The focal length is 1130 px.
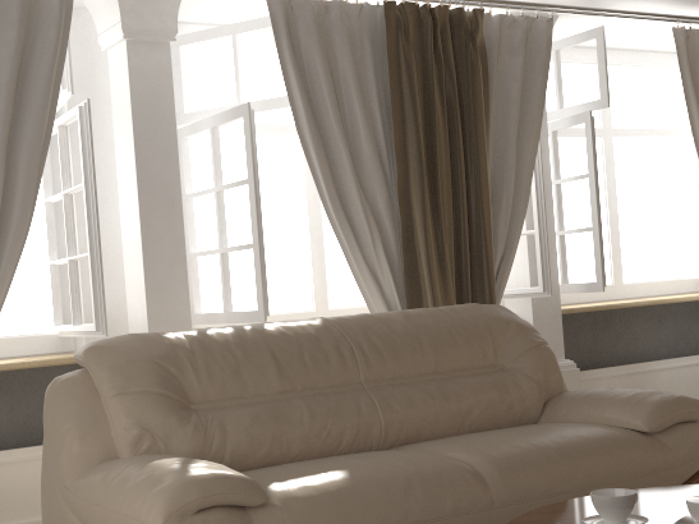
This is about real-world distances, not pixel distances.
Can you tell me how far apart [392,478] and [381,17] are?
2415 millimetres

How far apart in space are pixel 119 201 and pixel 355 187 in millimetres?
1006

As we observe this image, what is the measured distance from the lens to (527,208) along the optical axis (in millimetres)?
5346

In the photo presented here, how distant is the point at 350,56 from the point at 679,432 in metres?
2.05

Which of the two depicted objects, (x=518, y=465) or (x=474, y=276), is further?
(x=474, y=276)

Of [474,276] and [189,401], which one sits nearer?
[189,401]

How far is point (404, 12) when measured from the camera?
4912 mm

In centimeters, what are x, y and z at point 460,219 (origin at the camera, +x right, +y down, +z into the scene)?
(48, -19, 504)

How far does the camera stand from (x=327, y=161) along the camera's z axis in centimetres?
473

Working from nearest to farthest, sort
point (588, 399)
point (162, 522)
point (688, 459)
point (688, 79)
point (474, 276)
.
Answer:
point (162, 522)
point (688, 459)
point (588, 399)
point (474, 276)
point (688, 79)

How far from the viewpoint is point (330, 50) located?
15.8 feet

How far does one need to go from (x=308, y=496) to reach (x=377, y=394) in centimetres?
83

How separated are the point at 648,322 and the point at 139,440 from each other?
4.24 meters

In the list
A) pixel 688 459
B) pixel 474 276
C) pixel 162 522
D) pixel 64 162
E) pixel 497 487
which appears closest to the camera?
pixel 162 522

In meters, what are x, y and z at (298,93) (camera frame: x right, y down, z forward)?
(-0.21, -0.69, 4.66)

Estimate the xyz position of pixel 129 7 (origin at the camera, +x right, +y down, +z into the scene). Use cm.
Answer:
(-90, -104, 462)

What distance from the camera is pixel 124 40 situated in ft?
15.2

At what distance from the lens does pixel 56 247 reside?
485cm

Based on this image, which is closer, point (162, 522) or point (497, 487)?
point (162, 522)

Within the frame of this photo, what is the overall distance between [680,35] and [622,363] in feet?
6.17

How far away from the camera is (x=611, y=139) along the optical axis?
6886 millimetres

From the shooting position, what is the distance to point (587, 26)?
20.5 ft

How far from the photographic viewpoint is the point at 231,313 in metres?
4.91
